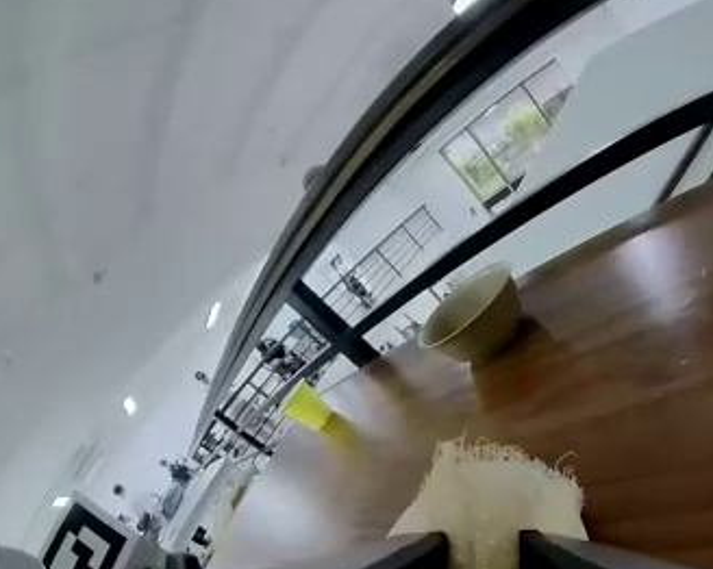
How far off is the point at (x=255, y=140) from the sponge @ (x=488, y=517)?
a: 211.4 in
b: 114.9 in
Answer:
a: 211.4 in
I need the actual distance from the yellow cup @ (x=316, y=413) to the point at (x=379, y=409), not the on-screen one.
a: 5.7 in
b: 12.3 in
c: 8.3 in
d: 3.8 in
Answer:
c: 8.3 in
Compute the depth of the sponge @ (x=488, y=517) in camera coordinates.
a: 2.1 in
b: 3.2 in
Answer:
b: 3.2 in
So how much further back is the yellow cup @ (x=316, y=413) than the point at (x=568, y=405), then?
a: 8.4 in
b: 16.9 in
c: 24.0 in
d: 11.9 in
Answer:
b: 16.9 in
